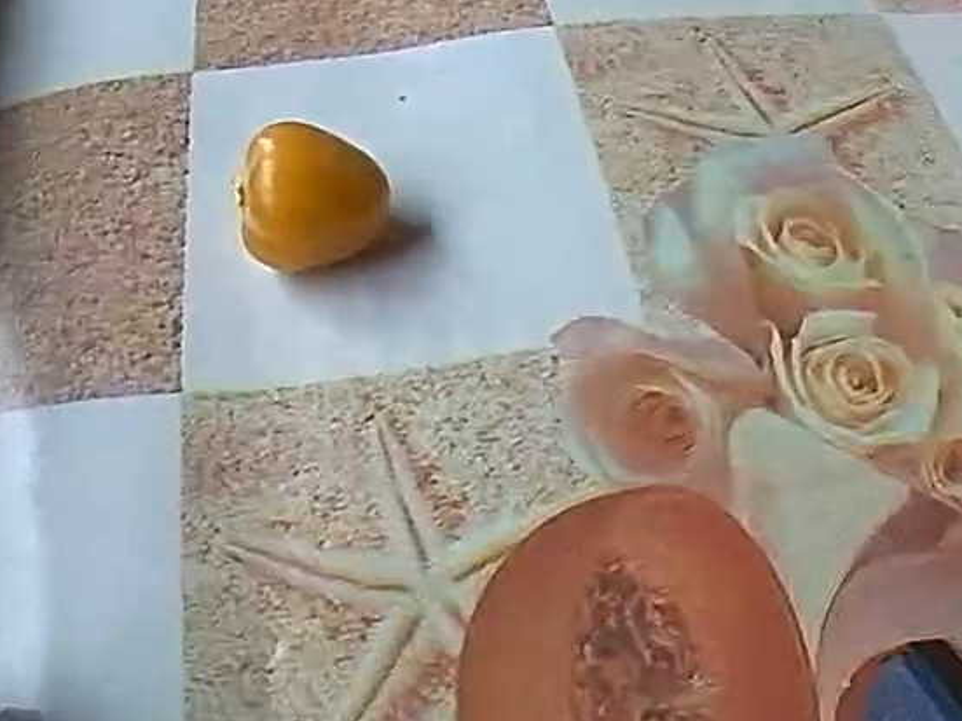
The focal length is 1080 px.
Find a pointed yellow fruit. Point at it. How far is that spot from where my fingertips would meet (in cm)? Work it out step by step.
Where the fingertips would meet: pixel (412, 619), depth ≈ 13.1 cm
Pointed yellow fruit: pixel (309, 199), depth ≈ 14.3 cm
Forward = object depth - fingertip depth = 14.3 - 13.1 = 1.2 cm
Right of the fingertips ≈ -1.4 cm
Down from the fingertips ≈ -5.3 cm
Total distance = √(forward² + right² + down²) = √(1.2² + (-1.4)² + (-5.3)²) = 5.6 cm
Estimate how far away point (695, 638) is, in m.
0.119
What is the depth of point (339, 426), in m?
0.138
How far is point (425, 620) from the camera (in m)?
0.122
